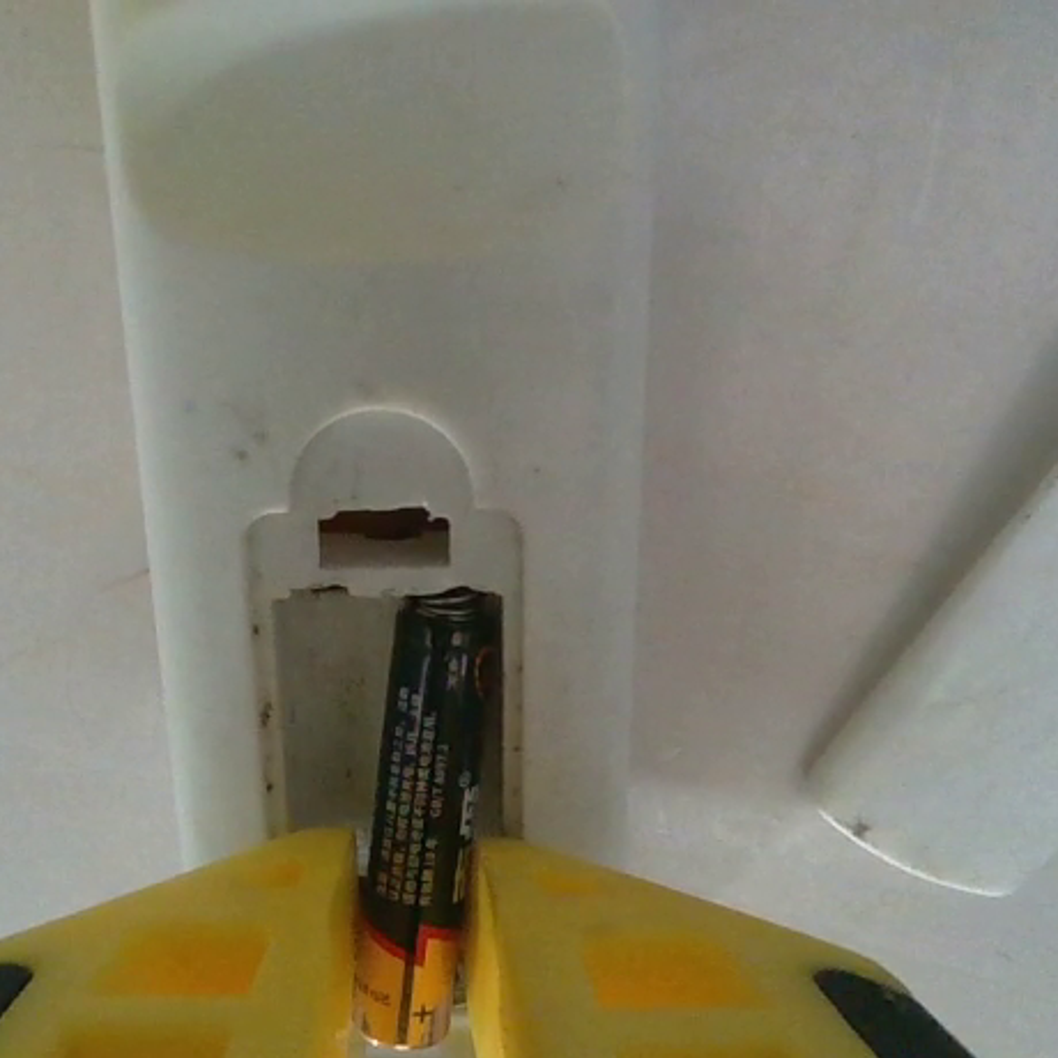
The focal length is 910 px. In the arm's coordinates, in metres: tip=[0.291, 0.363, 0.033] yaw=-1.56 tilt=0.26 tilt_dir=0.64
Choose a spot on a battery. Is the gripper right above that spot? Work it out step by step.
Battery: pixel (435, 737)
Going straight down, the gripper lands at: (422, 875)
Gap right in the picture ≈ 0.001 m
Gap up in the picture ≈ 0.019 m
Picture right, in the arm's axes = (cos(yaw), sin(yaw)) = (cos(-1.56), sin(-1.56)) = (0.011, -1.000)
Picture up, in the arm's axes = (-sin(yaw), cos(yaw)) = (1.000, 0.011)
Move = gap right × picture right + gap up × picture up = 0.001 × (0.011, -1.000) + 0.019 × (1.000, 0.011) = (0.019, -0.001) m
Goal = tip + move = (0.291, 0.363) + (0.019, -0.001) = (0.310, 0.362) m
Length of the move = √(0.019² + (-0.001)²) = 0.019 m
Lined up (within 0.02 m)? 0.019 < 0.02, so yes
